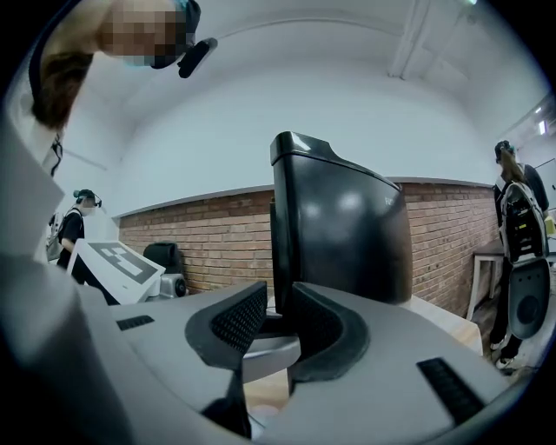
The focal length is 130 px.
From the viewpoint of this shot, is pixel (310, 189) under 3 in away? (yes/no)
No
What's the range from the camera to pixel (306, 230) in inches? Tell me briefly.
4.5 in from the camera.
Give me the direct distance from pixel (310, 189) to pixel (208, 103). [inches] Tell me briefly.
Best guess: 61.9 in.
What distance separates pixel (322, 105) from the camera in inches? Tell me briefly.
Maybe 30.8 in.
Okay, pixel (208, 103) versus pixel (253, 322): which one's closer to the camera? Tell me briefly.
Pixel (253, 322) is in front.
